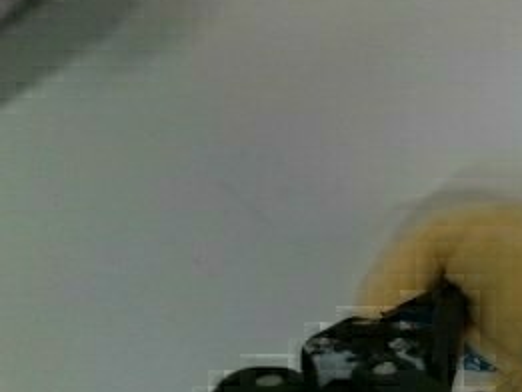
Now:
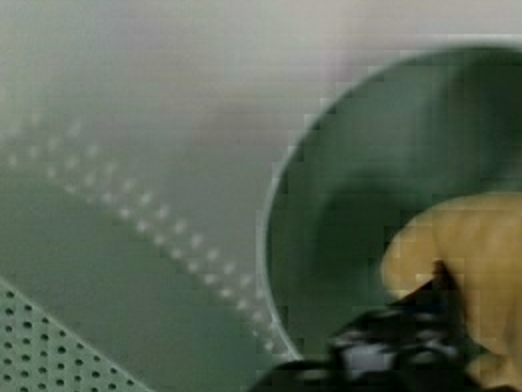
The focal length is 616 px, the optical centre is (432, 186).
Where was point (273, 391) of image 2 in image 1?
on the gripper
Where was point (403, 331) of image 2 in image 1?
on the gripper
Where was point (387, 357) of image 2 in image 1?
on the gripper
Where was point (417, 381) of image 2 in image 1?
on the gripper
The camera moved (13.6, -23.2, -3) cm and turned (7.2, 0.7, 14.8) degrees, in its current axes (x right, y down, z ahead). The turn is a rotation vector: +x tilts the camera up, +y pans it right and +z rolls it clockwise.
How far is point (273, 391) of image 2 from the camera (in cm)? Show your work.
Same point in image 1: it moves with the camera, so can't triangulate
Estimated depth ~ 9.9 cm
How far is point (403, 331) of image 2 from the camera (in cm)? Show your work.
Same point in image 1: it moves with the camera, so can't triangulate
Estimated depth ~ 12.2 cm
